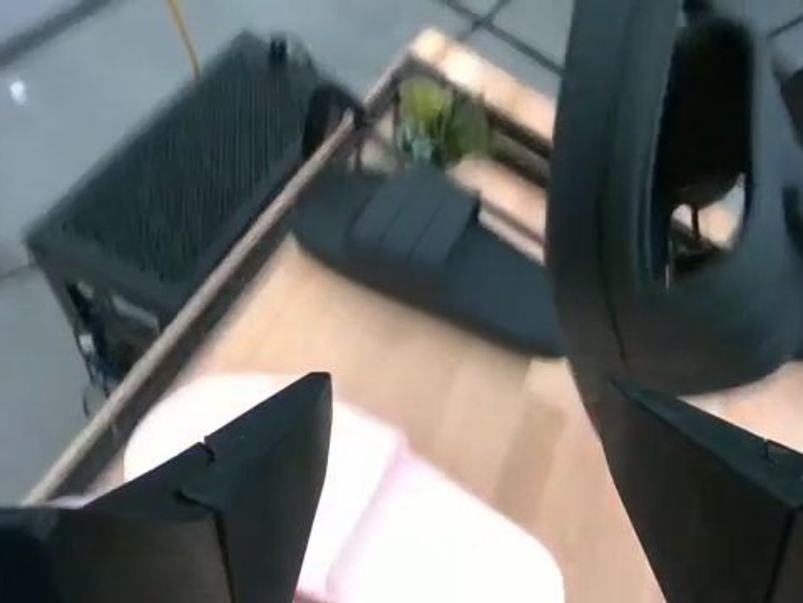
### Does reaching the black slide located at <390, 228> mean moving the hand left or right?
left

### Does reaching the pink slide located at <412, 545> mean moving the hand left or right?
left

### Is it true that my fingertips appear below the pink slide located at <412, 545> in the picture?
no

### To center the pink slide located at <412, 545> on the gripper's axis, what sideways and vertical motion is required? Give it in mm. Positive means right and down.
-16, 166

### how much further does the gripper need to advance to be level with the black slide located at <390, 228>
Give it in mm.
263

